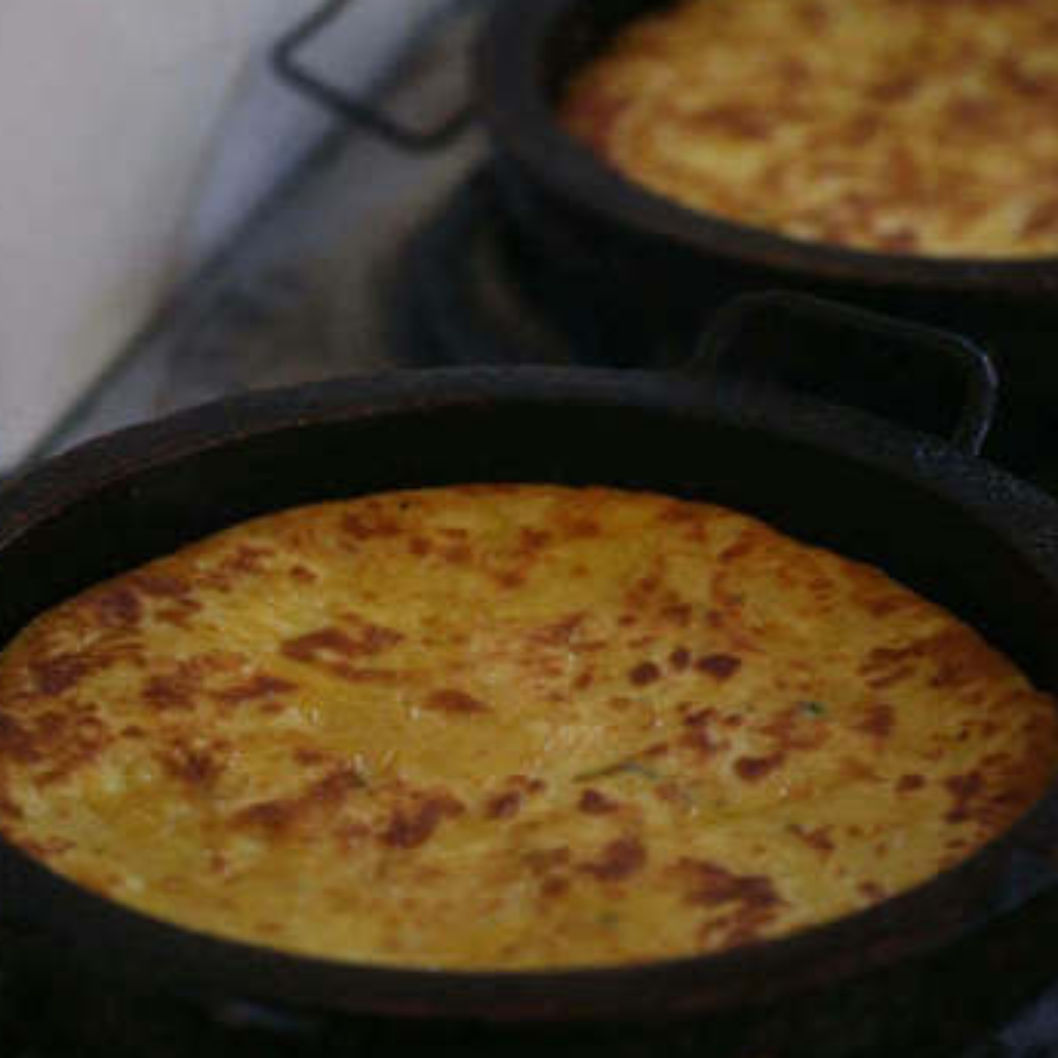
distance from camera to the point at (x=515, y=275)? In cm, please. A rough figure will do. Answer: roughly 127 cm
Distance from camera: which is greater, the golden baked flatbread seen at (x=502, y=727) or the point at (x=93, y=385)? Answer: the point at (x=93, y=385)
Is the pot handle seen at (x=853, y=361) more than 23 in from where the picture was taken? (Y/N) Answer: Y
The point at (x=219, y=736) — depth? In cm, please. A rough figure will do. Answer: roughly 99 cm
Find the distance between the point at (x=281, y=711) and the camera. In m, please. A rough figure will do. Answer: roughly 1.00 m
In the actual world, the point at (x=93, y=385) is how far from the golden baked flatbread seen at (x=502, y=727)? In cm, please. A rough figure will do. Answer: roughly 30 cm
